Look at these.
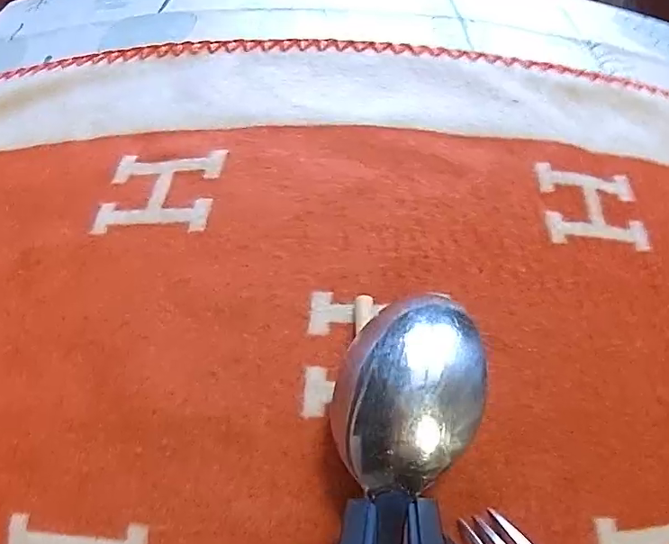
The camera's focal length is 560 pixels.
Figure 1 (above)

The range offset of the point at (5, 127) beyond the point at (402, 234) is 4.4 cm.
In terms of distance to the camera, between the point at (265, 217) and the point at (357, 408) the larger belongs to the point at (265, 217).
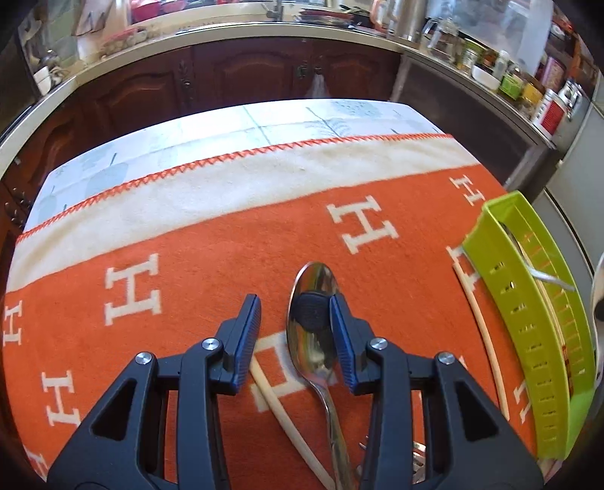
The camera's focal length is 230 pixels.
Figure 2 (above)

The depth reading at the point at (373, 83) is 73.0 cm.
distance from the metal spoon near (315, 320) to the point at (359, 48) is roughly 87.3 cm
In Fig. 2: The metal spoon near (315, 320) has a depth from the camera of 11.7 cm.
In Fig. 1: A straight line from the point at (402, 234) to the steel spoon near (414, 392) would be 8.1 cm long.
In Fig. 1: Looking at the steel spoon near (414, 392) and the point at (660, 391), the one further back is the point at (660, 391).
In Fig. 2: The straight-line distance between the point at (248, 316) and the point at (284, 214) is 9.0 cm.
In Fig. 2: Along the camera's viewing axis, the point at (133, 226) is 15.1 cm out.
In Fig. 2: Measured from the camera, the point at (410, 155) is 24.4 cm away.
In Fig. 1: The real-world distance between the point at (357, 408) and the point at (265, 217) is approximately 9.4 cm.
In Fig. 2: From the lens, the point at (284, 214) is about 17.0 cm away.
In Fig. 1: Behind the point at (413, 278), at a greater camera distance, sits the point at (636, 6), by 52.4 cm.
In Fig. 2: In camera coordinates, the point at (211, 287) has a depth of 13.3 cm.
